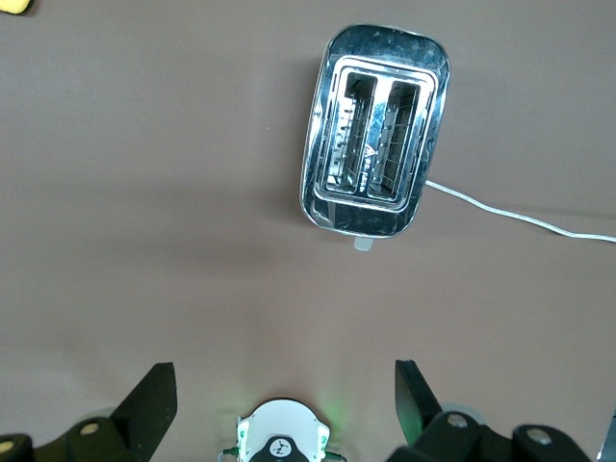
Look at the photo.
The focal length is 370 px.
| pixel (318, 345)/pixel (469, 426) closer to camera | Pixel (469, 426) |
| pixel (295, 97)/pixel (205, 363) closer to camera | Pixel (295, 97) |
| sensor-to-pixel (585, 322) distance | 70.4 cm |
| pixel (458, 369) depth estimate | 73.2 cm |
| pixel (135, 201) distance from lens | 65.0 cm |
